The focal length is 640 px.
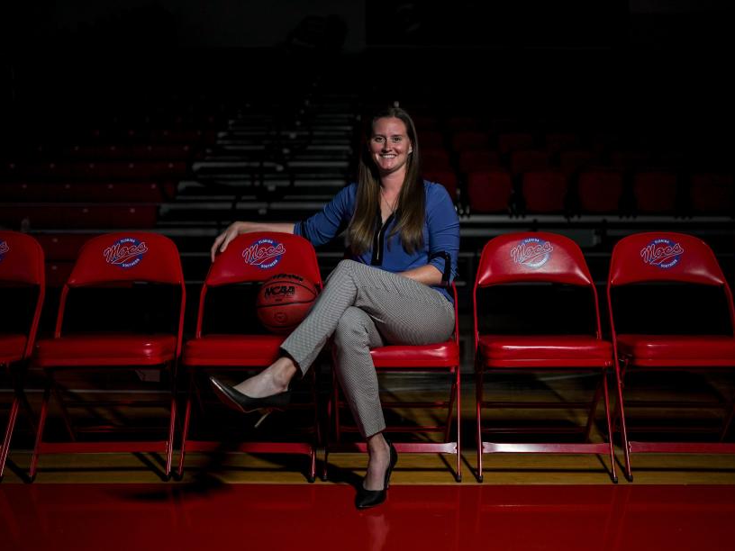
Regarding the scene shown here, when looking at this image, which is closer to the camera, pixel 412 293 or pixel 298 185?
pixel 412 293

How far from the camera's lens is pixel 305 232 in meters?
2.73

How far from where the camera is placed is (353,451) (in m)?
2.45

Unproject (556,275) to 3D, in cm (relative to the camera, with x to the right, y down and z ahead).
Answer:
(78, 0, 262)

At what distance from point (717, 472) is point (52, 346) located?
239cm

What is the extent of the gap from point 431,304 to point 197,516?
995mm

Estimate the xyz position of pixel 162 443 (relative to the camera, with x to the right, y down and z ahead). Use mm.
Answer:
(-730, 598, 2286)

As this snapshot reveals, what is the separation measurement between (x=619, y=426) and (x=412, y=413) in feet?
2.92

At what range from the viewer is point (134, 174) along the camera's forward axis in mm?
6642

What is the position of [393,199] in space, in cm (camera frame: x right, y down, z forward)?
(10, -30, 253)

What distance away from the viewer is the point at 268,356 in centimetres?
216

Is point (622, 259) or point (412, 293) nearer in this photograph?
point (412, 293)

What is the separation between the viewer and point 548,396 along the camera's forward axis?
3170 mm

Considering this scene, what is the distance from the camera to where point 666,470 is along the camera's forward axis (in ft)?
7.56

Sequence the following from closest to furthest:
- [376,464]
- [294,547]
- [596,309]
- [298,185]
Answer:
[294,547] < [376,464] < [596,309] < [298,185]

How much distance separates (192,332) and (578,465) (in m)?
2.73

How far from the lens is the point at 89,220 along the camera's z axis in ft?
18.2

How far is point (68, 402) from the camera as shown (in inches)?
112

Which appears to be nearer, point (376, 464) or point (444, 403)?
point (376, 464)

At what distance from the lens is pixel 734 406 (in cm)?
246

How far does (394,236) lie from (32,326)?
56.0 inches

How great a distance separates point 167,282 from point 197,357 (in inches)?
24.0

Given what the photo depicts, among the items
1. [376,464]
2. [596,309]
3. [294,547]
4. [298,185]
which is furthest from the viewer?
[298,185]
